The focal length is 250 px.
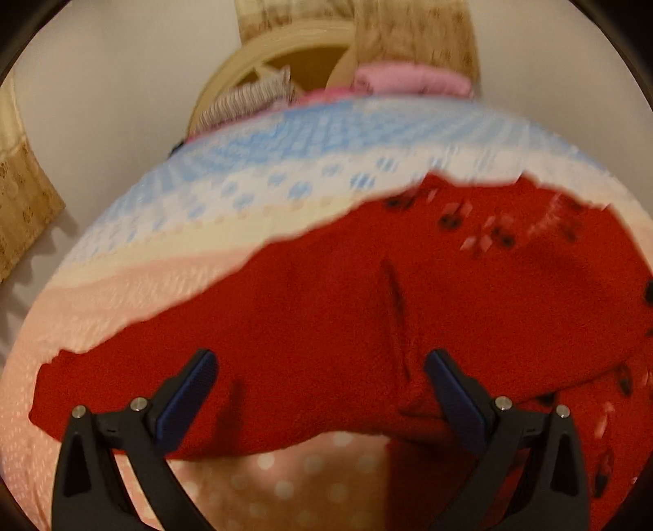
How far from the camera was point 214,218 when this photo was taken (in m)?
0.284

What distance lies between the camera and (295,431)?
0.106m

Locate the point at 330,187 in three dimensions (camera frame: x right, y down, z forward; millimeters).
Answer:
(15, -107, 276)

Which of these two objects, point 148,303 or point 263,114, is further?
point 263,114

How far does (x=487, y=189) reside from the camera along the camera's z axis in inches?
8.69

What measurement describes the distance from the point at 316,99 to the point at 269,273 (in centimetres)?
125.6

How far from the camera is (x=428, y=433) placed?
3.51 inches

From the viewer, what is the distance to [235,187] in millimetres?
333

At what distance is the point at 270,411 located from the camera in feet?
0.376

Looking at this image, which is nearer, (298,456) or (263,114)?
(298,456)

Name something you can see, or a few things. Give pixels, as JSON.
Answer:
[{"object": "cream round basket", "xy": [245, 61]}]

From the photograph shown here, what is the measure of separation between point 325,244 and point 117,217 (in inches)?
22.61

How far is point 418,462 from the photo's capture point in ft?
0.276

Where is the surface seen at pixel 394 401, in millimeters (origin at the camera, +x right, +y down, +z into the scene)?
(35, 55, 102)

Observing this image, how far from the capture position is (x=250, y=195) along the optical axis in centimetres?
30.4

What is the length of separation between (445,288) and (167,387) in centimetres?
15.2

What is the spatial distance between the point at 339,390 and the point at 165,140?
2.119 metres
